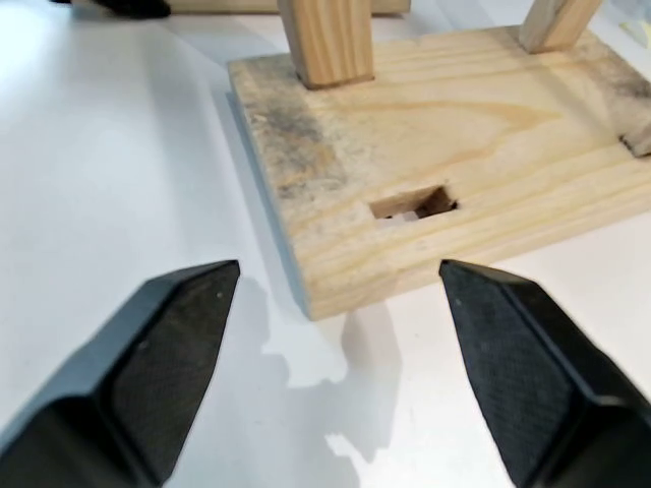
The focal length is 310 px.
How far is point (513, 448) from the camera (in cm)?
6.5
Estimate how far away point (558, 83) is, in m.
0.181
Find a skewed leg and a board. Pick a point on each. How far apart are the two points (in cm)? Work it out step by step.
Skewed leg: at (329, 31), depth ≈ 14.4 cm
Board: at (482, 142), depth ≈ 15.3 cm
Offset across the image ≈ 9.0 cm
Depth offset = 15.3 − 14.4 = 0.9 cm
Total distance = √(offset across the image² + depth offset²) = √(9.0² + 0.9²) = 9.0 cm
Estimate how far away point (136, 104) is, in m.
0.186
